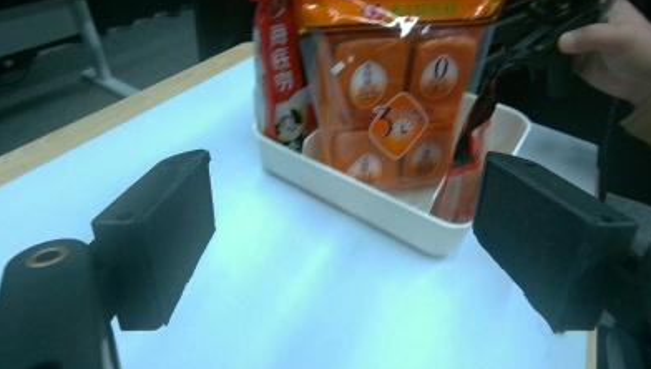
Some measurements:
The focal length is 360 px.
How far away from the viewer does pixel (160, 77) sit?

I'd estimate 181.1 cm.

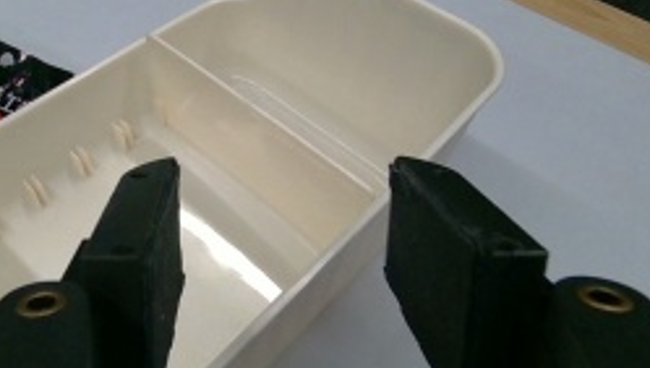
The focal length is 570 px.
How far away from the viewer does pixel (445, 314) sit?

I'd estimate 8.3 cm.

